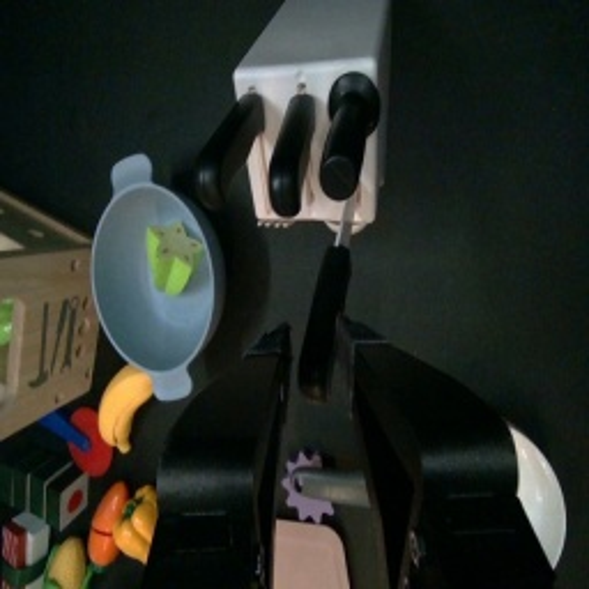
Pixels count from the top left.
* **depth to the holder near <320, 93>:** 168 mm
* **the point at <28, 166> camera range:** 382 mm
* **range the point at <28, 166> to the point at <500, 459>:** 468 mm
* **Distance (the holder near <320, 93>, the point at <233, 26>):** 181 mm
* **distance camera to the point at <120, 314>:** 323 mm
